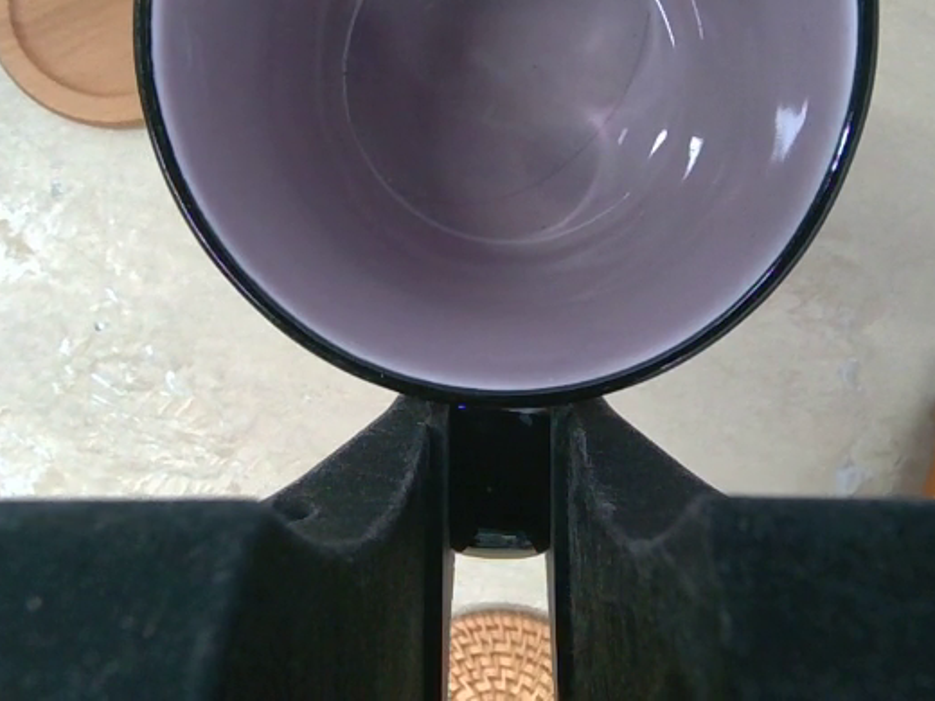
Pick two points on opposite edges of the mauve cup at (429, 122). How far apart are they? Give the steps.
Real size: about 8.7 cm
Endpoints: (148, 122), (862, 122)
Size in pixels = 862 - 148 = 714 px
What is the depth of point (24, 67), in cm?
28.1
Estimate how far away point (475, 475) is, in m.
0.113
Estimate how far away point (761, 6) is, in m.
0.112
